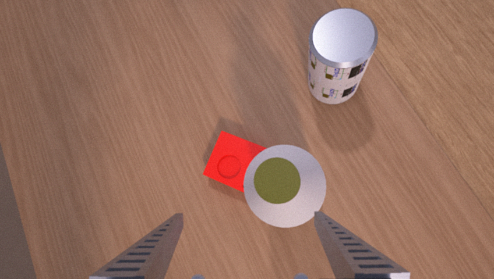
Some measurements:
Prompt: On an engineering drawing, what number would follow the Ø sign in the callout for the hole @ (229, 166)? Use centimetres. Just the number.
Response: 3.2

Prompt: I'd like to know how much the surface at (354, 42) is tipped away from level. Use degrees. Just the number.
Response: 0

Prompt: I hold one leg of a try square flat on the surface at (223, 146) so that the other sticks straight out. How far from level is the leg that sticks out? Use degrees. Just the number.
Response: 90

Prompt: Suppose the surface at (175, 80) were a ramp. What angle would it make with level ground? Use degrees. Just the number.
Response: 0

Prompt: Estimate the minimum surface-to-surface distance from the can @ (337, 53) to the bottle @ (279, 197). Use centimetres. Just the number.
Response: 9.0

